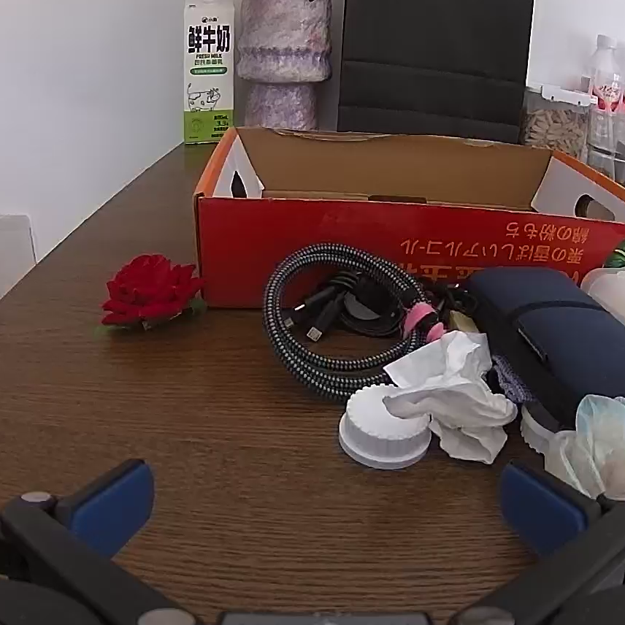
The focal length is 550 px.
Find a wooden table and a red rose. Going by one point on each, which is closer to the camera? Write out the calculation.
Wooden table: at (55, 396), depth ≈ 25.0 cm
Red rose: at (150, 290), depth ≈ 29.0 cm
Depths: 25.0 < 29.0
Closer: wooden table
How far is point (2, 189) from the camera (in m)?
0.88
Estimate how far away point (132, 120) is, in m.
0.82
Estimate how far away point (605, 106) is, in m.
0.70
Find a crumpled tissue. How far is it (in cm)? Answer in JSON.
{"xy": [453, 396], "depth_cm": 21.7}
